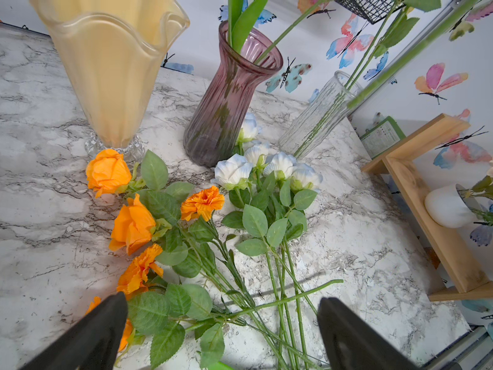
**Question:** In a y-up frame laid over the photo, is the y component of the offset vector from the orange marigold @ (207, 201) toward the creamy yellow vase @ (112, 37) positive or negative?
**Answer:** positive

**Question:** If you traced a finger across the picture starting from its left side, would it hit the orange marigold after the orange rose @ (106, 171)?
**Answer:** yes

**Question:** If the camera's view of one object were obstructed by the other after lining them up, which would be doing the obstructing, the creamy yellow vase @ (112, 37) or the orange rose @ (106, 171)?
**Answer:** the creamy yellow vase

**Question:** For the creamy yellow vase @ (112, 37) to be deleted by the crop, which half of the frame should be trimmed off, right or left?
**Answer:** left

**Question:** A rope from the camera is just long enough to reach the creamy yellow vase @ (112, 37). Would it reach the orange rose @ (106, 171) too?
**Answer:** no

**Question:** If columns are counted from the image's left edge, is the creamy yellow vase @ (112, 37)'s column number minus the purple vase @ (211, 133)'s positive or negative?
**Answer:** negative

